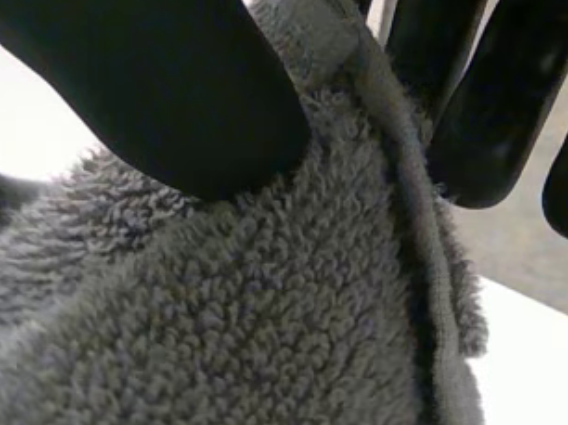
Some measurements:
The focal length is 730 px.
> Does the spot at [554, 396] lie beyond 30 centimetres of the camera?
yes
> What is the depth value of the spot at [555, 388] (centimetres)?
59.3 centimetres
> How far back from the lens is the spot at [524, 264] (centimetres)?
80.3 centimetres
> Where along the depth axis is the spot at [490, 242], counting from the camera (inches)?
32.9 inches
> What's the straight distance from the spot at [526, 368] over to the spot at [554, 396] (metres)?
0.049 metres
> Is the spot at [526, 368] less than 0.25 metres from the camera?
no
